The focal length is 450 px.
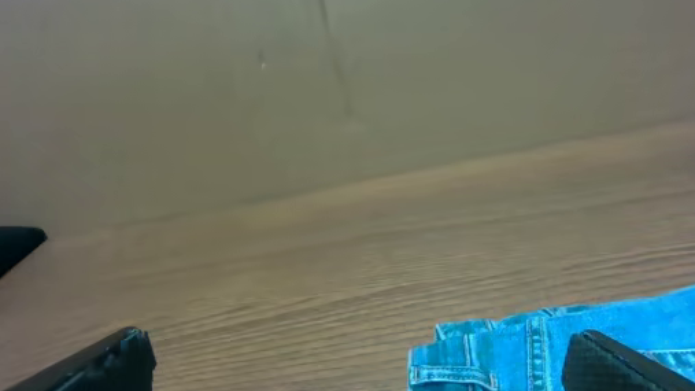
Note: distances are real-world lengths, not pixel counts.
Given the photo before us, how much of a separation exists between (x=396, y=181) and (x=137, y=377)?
1.752 feet

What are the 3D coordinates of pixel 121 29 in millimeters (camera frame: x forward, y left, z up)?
(605, 307, 225)

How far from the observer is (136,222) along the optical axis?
741mm

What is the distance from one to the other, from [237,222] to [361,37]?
30.4 cm

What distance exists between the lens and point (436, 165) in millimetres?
616

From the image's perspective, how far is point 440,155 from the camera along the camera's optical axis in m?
0.610

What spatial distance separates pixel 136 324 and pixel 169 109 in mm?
311

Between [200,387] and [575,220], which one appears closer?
[200,387]

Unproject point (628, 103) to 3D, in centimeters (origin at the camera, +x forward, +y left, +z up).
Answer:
(54.5, -35.3, 11.5)

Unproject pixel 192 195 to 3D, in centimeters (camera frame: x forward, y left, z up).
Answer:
(70.1, 24.2, 0.0)

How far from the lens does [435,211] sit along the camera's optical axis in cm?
51.0

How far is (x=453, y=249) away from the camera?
1.439 ft

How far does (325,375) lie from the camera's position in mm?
341

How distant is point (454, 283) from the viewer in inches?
15.44

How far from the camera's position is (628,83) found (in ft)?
1.756

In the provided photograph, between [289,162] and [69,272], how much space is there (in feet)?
1.165

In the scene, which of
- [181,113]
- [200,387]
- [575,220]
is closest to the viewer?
[200,387]

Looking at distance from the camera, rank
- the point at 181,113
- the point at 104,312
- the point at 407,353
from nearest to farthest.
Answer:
the point at 407,353, the point at 104,312, the point at 181,113

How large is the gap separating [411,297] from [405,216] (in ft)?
0.473

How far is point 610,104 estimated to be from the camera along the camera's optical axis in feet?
1.801

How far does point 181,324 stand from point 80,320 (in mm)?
154

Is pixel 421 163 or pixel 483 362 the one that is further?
pixel 421 163

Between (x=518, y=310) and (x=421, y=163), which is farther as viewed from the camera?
(x=421, y=163)
